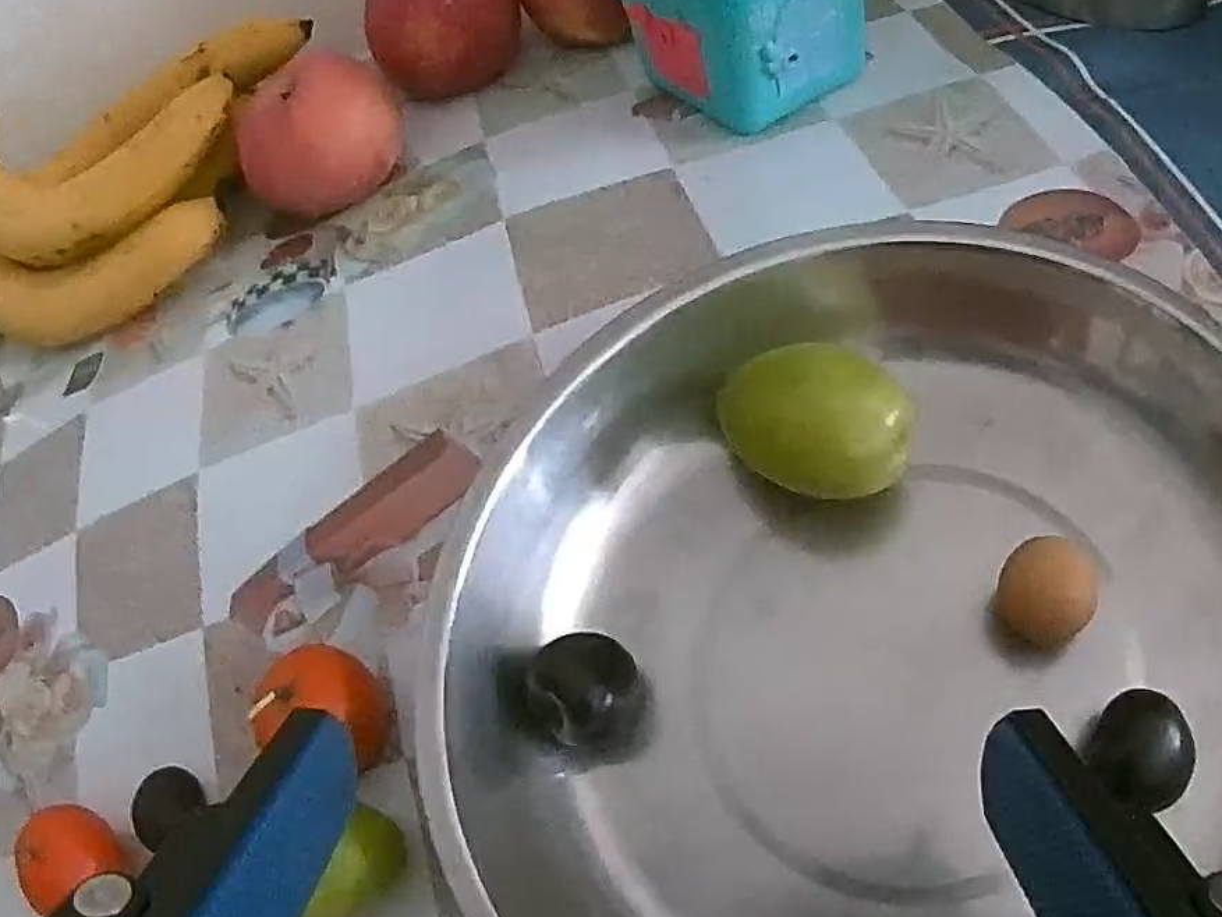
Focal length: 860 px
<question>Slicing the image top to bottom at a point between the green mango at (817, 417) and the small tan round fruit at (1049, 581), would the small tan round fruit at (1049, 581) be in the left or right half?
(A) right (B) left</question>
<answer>A</answer>
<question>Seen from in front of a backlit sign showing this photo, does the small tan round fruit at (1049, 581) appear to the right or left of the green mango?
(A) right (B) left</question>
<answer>A</answer>
